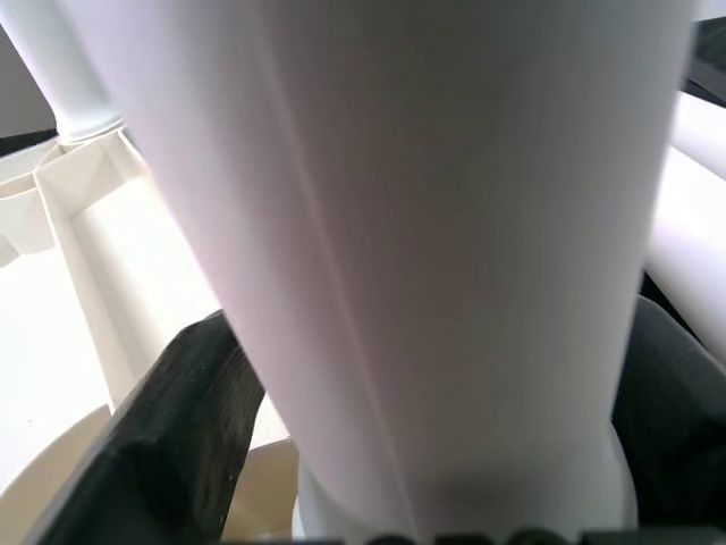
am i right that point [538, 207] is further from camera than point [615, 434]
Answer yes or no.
No
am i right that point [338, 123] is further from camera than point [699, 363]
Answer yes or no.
No
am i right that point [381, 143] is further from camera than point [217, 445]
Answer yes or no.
No
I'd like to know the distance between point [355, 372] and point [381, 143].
Around 2.8 centimetres, point to point.
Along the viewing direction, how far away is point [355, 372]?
Somewhere near 5.7 centimetres.
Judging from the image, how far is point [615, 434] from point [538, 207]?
Estimated: 4.3 centimetres.
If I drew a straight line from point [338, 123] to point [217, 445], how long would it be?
About 4.8 centimetres, straight-line.
